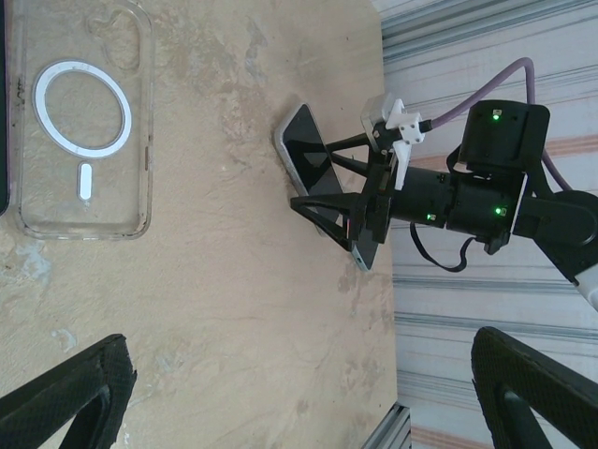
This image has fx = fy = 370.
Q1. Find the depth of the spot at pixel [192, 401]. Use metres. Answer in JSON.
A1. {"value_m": 0.27}

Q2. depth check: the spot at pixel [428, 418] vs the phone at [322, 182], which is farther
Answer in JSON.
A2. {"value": "spot at pixel [428, 418]"}

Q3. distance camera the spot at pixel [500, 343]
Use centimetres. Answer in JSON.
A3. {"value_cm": 8}

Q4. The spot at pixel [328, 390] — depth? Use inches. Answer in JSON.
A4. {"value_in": 18}

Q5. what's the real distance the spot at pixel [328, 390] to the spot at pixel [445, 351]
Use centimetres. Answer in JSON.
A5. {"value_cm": 34}

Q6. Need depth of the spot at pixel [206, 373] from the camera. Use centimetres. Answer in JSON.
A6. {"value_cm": 28}

